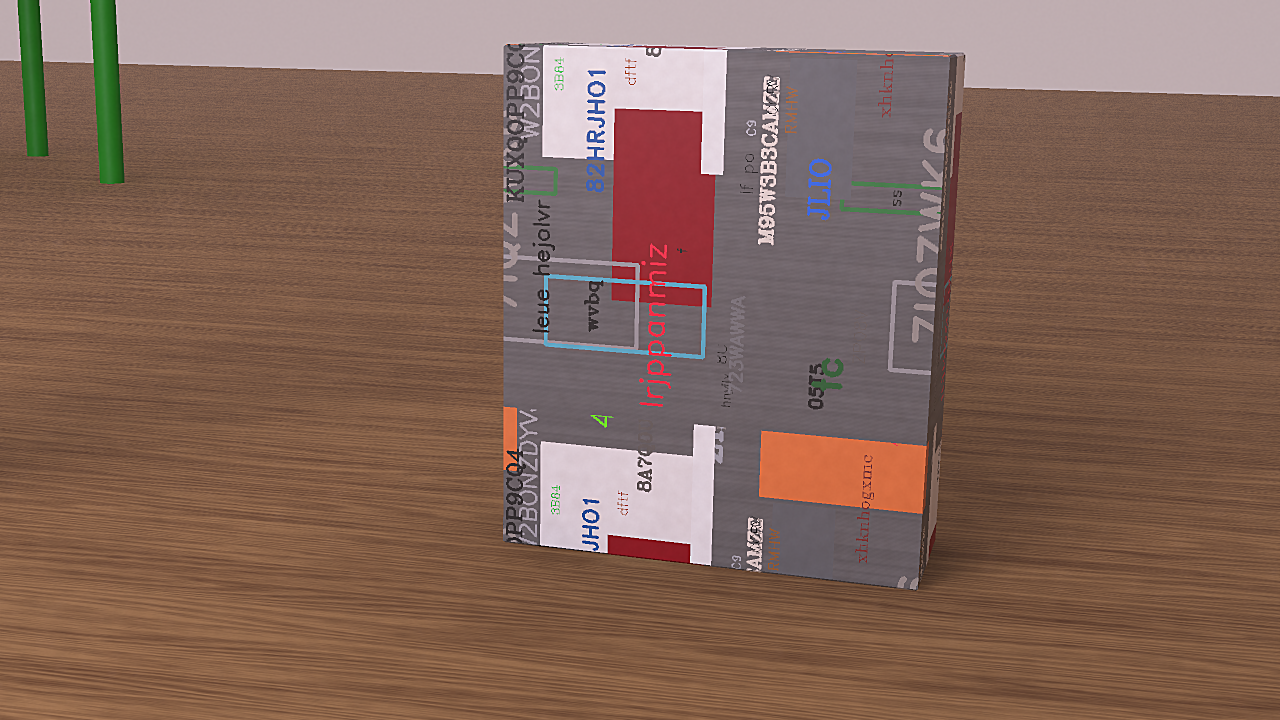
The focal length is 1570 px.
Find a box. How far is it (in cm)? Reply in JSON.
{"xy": [728, 303], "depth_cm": 57.9}
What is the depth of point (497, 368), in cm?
93.2
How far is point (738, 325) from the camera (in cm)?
58.0
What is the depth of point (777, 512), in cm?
59.0
